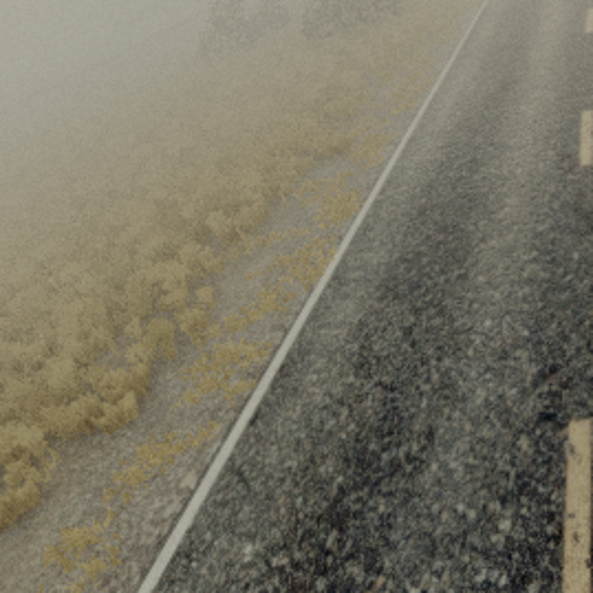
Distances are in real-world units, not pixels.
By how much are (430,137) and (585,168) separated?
4.29 m

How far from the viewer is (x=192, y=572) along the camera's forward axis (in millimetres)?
6352

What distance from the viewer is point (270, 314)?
10.2m

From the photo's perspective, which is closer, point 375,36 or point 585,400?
point 585,400

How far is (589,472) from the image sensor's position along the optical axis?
535 centimetres

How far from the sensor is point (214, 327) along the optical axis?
1026cm

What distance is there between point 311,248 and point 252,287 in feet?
3.77

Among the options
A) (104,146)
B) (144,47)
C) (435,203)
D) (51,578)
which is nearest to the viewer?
(51,578)

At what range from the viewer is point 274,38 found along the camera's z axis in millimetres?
33350

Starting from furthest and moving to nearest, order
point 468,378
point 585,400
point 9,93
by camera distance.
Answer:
point 9,93 > point 468,378 > point 585,400

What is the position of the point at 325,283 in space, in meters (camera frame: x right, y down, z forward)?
(0.43, -0.23, 10.00)

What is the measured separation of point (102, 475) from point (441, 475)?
168 inches

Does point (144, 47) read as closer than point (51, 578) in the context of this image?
No

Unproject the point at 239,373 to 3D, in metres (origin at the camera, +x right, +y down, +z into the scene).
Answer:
(-0.69, 0.94, 9.16)

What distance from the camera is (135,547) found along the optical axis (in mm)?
7201

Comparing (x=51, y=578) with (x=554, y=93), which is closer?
(x=51, y=578)

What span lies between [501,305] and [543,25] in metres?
12.7

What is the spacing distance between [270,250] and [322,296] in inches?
110

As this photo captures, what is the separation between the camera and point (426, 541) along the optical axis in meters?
5.48

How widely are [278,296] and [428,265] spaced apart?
2.43 meters

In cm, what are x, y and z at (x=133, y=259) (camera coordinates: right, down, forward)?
(-325, -83, 1458)

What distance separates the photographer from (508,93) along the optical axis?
13737mm
